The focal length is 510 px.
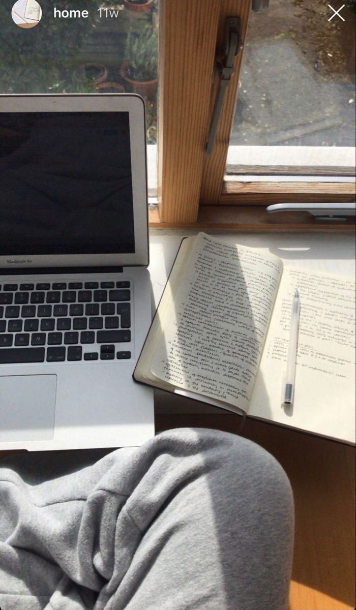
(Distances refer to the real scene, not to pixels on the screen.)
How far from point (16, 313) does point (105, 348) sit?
4.6 inches

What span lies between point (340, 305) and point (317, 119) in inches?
10.3

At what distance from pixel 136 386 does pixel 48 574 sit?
0.23m

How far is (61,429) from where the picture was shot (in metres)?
0.57

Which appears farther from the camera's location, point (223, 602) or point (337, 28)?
point (337, 28)

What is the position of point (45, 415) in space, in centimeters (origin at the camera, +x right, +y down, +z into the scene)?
(-15, 13, 58)

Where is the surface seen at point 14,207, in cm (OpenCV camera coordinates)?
(-19, -11, 59)

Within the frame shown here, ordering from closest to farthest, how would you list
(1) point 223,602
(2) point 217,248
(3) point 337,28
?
(1) point 223,602 < (3) point 337,28 < (2) point 217,248

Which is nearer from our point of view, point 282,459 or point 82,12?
point 82,12

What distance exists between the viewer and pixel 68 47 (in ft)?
1.86

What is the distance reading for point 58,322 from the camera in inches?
24.4

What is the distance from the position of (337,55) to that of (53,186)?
39cm

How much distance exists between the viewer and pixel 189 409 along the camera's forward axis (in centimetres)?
81

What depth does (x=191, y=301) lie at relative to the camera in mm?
675

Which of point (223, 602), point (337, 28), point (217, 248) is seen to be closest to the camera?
point (223, 602)

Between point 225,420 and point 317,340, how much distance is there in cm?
23

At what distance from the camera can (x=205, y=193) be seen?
2.58 feet

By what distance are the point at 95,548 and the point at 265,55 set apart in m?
0.61

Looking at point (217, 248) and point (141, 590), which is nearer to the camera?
point (141, 590)

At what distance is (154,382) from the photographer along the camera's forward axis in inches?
23.8

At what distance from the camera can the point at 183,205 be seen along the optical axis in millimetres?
750

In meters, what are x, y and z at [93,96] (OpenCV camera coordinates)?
(-0.08, -0.20, 0.50)

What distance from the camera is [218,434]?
1.84 ft
